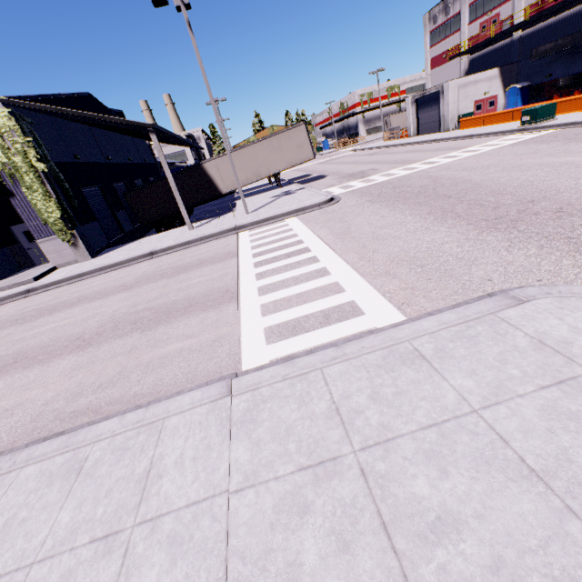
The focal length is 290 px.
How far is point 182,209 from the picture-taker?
53.3 ft

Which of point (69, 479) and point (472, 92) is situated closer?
point (69, 479)

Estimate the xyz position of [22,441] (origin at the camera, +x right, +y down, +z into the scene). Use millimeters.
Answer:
(-4163, 2331, 4508)

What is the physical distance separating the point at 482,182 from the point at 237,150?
696 inches

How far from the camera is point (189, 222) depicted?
16.6 metres

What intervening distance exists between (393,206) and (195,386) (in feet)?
32.7

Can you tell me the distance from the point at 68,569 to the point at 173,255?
12194mm

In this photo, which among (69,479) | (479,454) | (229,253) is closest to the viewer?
(479,454)

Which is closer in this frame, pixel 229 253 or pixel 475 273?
pixel 475 273

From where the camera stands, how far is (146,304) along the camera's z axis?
8539mm

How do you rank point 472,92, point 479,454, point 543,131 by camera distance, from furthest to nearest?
point 472,92, point 543,131, point 479,454

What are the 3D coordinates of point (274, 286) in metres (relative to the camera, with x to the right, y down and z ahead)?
(-0.43, -0.10, 7.38)

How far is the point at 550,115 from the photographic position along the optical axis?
19.7 metres

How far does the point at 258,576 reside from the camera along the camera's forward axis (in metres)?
2.13

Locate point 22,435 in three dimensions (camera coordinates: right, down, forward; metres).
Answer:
(-4.29, 2.30, 4.64)

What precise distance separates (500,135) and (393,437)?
88.6 ft

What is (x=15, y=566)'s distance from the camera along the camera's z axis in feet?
8.56

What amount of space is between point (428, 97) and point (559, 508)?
44325 millimetres

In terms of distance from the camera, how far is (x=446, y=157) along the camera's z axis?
18.9 metres

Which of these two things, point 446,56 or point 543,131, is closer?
point 543,131

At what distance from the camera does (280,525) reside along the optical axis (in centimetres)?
239

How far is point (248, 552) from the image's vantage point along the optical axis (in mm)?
2277

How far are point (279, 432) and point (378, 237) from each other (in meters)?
6.88
